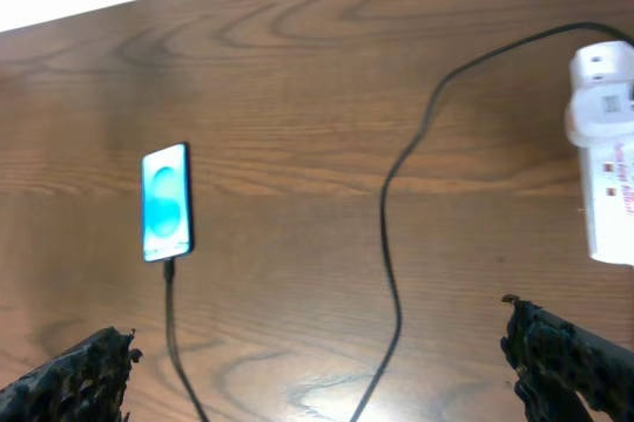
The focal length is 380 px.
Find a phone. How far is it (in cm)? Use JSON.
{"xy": [168, 222], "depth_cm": 50.6}
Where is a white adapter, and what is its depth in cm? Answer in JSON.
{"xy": [619, 128], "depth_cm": 31.0}
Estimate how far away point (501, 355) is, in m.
0.348
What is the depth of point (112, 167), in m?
0.580
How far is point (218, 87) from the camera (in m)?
0.543
